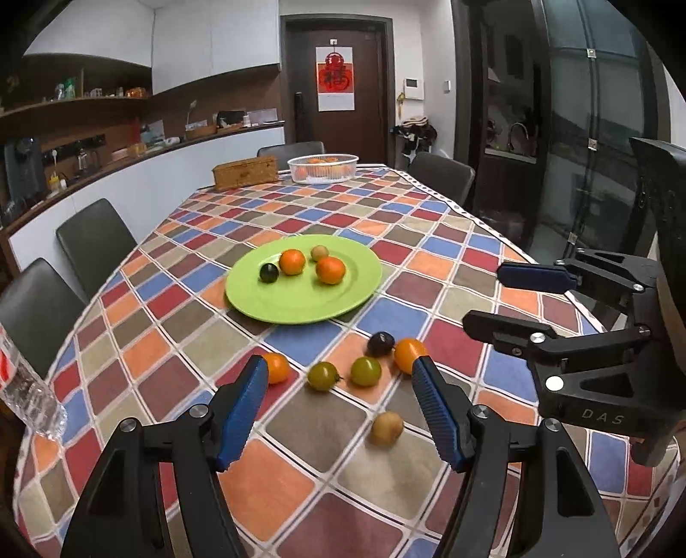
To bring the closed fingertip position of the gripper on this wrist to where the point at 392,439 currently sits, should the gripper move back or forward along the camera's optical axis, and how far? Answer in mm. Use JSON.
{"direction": "forward", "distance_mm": 44}

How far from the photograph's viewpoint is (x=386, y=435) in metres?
0.174

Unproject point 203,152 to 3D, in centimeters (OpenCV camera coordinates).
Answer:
(-102.2, -104.5, 158.5)

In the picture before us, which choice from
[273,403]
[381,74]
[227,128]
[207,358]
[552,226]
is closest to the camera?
[273,403]

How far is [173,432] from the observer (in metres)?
0.063

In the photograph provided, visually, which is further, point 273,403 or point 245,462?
point 273,403

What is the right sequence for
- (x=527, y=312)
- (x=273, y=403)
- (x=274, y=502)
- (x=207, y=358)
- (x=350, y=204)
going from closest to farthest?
(x=274, y=502) < (x=273, y=403) < (x=207, y=358) < (x=527, y=312) < (x=350, y=204)

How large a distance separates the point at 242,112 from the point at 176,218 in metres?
1.578

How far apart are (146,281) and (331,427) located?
43.0 centimetres

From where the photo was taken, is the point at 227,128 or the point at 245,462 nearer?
the point at 245,462

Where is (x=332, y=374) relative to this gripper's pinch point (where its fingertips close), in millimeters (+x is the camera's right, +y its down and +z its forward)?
(-6, 38, 92)

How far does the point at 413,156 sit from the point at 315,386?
2.190 meters

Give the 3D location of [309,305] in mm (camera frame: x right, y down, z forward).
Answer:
(-37, 17, 321)

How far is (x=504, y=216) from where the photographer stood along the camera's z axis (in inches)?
76.28

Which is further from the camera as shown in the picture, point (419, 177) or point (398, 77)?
point (398, 77)

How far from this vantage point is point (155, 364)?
0.249m

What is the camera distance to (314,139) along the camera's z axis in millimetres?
2115

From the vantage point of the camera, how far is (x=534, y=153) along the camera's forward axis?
6.942 feet

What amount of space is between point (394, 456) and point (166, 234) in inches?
27.92

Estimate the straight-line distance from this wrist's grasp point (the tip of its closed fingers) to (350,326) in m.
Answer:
0.168

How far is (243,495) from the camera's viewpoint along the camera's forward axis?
0.147 m

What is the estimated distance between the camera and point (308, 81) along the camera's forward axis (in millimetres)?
1778

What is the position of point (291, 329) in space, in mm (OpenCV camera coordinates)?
(-55, 43, 296)

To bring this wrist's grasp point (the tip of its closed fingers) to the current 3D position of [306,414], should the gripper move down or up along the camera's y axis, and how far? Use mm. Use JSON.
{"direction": "down", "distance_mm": 72}

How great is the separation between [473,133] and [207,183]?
6.763 ft

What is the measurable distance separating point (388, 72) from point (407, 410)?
99.31 inches

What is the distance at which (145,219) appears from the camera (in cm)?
118.5
